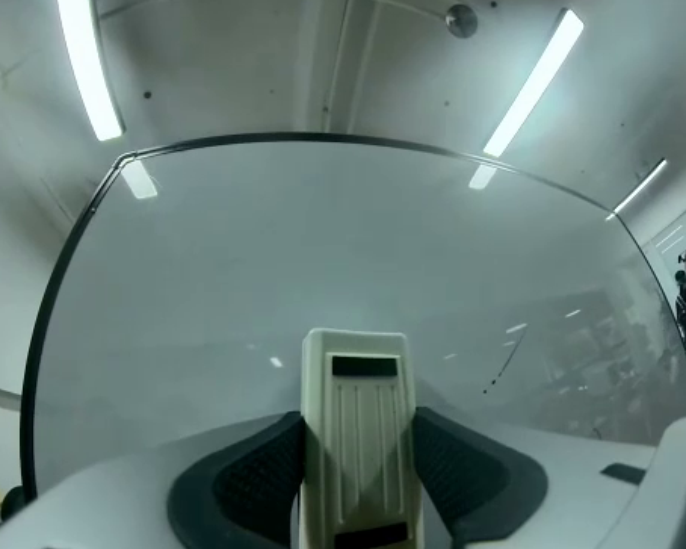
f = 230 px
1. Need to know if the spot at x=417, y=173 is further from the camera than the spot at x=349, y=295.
Yes.
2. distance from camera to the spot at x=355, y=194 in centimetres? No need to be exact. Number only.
23
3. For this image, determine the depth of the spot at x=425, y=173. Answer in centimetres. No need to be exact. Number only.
28
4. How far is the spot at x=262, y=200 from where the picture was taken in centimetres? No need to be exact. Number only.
21
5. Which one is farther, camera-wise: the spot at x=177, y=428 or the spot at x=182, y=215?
spot at x=182, y=215
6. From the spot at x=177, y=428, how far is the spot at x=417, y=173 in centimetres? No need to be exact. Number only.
35
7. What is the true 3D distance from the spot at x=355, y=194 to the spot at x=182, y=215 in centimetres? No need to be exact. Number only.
17
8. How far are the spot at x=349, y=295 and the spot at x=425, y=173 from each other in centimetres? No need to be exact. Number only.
22
